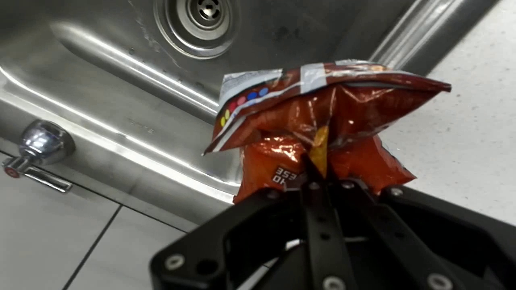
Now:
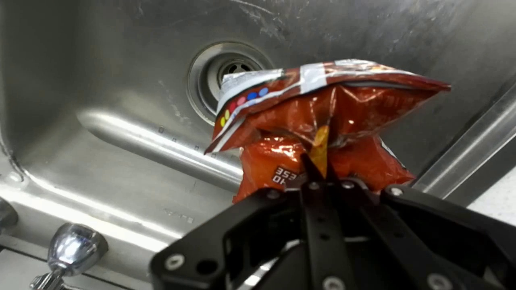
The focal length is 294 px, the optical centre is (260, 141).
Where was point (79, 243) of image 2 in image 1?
[47, 138]
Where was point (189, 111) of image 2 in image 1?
[157, 35]
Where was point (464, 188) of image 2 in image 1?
hidden
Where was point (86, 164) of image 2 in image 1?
[58, 71]
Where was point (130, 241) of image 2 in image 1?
[94, 141]
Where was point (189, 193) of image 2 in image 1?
[153, 110]
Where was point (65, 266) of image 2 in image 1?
[34, 153]
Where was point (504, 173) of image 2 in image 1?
hidden
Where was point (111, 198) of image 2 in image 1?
[79, 103]
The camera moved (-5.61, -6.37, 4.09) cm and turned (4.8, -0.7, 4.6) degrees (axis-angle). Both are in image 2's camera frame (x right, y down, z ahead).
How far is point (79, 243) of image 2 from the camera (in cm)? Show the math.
Same point in image 1: (47, 138)
Lens distortion: small
With the camera's turn undone = (47, 138) rotated by (-4.8, 0.7, -4.6) degrees = (53, 179)
Parallax in y = 179 − 243 = -64 px
Pixels from centre = 179 − 141 = 38 px
Depth = (focal length × move down − pixels from centre × move ahead) / parallax = (294 × (-6.37) − 38 × 4.09) / (-64) = (-1872.78 − 155.42) / (-64) = -2028.2 / (-64) = 31.7 cm
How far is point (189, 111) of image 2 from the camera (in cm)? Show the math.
Same point in image 1: (157, 35)
Lens distortion: small
With the camera's turn undone = (157, 35) rotated by (-4.8, 0.7, -4.6) degrees = (157, 71)
Parallax in y = 71 − 111 = -40 px
Pixels from centre = 71 − 141 = -70 px
Depth = (focal length × move down − pixels from centre × move ahead) / parallax = (294 × (-6.37) − (-70) × 4.09) / (-40) = (-1872.78 − (-286.3)) / (-40) = -1586.48 / (-40) = 39.7 cm
